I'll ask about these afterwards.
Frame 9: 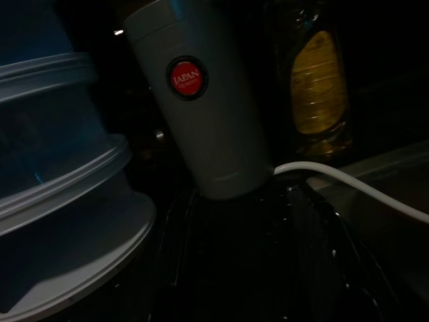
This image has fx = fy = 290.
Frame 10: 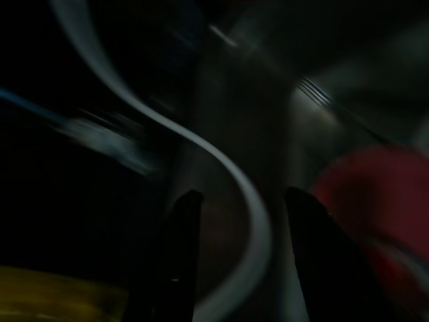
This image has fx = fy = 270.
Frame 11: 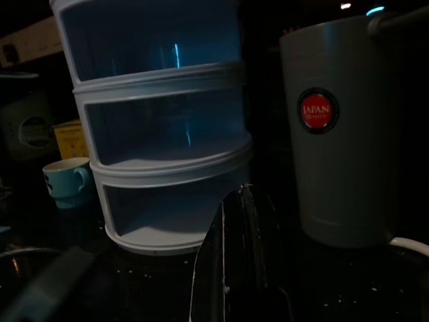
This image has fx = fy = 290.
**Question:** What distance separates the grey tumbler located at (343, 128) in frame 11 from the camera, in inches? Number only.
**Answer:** 11.3

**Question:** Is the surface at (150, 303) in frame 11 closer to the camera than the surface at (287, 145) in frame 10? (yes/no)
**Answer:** Yes.

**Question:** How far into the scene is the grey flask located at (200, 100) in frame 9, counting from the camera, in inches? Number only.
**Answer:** 12.9

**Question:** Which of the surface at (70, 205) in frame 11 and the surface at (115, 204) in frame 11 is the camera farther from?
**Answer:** surface at (70, 205) in frame 11

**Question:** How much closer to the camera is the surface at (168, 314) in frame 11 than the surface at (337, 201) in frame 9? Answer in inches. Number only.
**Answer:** 3.2

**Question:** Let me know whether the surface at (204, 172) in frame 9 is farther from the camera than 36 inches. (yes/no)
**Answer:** No.

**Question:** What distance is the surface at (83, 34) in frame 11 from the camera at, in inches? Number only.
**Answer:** 13.7

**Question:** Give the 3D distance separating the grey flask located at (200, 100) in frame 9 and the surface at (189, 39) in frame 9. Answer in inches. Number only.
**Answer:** 2.6

